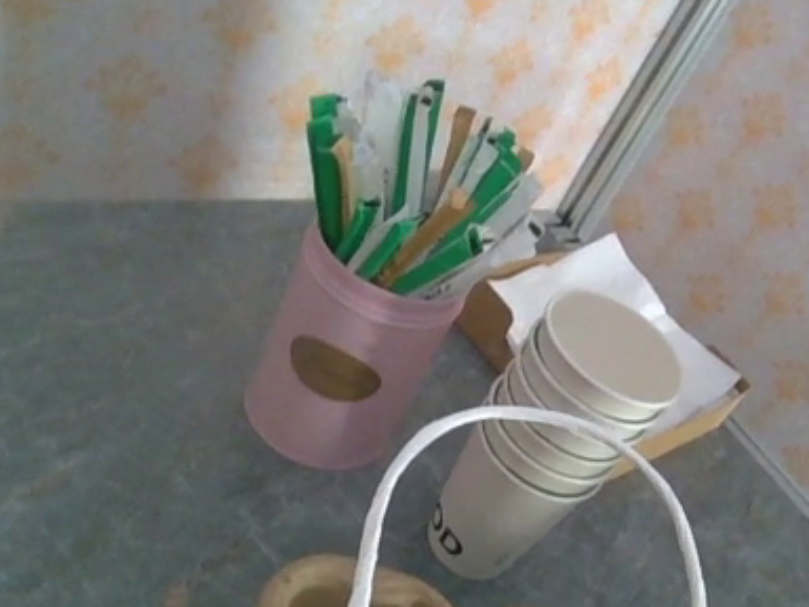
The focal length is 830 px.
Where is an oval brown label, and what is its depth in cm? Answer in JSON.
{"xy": [321, 365], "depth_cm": 49.8}
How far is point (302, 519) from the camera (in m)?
0.52
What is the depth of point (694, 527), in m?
0.70
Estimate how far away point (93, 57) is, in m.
0.56
